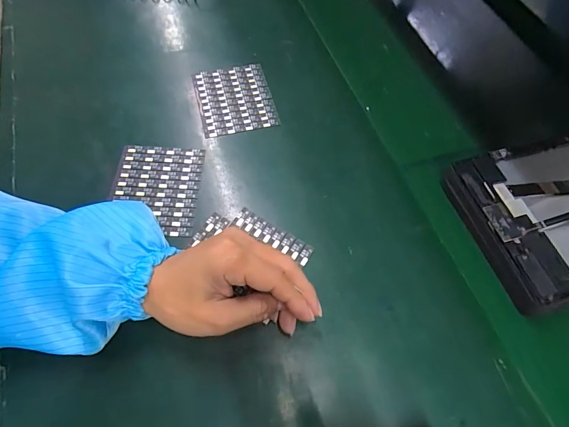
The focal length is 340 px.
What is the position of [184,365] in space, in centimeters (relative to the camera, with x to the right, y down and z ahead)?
(-7.9, 12.0, 26.4)

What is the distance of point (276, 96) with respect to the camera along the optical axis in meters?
0.384

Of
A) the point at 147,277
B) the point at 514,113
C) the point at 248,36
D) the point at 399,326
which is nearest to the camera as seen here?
the point at 147,277

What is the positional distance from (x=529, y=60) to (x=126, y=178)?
1.498 meters

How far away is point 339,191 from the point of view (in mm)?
346

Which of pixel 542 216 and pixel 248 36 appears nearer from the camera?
pixel 542 216

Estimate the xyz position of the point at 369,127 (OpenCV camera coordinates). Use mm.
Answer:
(98, -99, 386)

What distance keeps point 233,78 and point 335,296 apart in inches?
10.67

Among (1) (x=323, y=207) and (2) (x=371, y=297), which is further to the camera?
(1) (x=323, y=207)

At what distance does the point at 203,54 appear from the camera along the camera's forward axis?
41.3 centimetres

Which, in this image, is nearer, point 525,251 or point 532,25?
point 525,251

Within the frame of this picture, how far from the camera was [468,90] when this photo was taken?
1.270 metres

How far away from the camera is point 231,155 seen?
350 millimetres

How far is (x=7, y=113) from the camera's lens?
35.5cm

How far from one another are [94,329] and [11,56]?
1.170 feet

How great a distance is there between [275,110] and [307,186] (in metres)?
0.100

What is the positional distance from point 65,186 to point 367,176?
299 mm

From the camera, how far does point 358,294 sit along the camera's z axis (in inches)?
11.47

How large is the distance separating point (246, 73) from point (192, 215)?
0.188 metres

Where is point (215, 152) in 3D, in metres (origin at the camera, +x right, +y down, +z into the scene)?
(-0.072, -0.063, 0.348)

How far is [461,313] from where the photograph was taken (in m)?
0.284

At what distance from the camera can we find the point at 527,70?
4.113 ft

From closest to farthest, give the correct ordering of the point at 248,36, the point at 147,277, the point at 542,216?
the point at 147,277 → the point at 542,216 → the point at 248,36
